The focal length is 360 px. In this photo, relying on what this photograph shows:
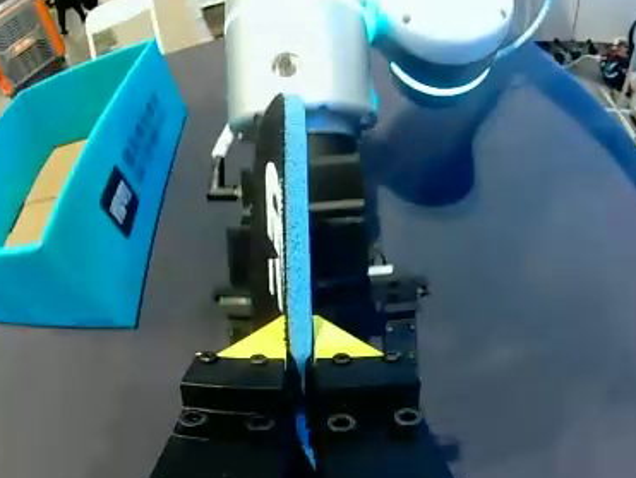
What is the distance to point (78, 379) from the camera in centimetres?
28.8

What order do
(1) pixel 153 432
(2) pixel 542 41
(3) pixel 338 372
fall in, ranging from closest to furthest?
1. (3) pixel 338 372
2. (1) pixel 153 432
3. (2) pixel 542 41

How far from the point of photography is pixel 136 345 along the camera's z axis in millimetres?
308

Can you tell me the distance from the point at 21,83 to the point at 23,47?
0.336 meters

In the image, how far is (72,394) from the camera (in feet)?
0.911

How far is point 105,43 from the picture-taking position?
168.1 cm

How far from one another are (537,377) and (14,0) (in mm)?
3857

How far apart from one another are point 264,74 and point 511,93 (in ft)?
1.378

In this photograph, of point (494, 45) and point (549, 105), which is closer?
point (494, 45)

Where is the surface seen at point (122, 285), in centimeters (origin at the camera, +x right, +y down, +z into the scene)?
(-18.3, 5.0, 30.8)

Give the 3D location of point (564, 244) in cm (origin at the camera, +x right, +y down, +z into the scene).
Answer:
(24.3, 1.5, 29.9)

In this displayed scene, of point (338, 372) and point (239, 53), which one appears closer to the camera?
point (338, 372)

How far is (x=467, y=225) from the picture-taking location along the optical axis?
13.15 inches

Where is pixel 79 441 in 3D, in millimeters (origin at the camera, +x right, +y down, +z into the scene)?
(-216, 204, 249)

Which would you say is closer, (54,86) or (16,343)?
(16,343)

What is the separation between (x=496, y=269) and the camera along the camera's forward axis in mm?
302

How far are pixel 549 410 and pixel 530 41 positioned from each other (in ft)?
2.031

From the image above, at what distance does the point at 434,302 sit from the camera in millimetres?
296

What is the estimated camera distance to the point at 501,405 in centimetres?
23.5

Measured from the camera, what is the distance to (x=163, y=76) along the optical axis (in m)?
0.443

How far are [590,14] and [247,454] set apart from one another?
278.3 centimetres

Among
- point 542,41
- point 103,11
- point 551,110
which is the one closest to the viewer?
point 551,110

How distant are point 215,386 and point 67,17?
12.664ft
